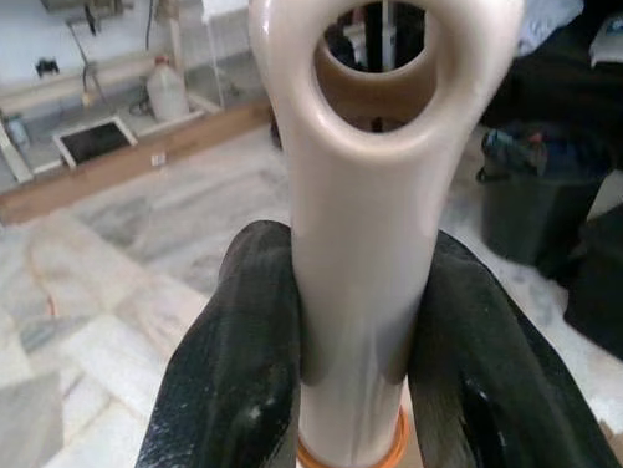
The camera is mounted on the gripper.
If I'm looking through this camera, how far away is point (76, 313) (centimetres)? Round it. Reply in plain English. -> The distance between the lens and point (76, 313) is 117 centimetres.
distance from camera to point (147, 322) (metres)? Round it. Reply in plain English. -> From where the picture was taken, point (147, 322) is about 1.13 metres away.
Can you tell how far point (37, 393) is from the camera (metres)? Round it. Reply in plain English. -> Along the camera's viewing axis, point (37, 393) is 1.01 metres out.
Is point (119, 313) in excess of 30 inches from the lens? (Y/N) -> Y
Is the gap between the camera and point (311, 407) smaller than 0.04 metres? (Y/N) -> N
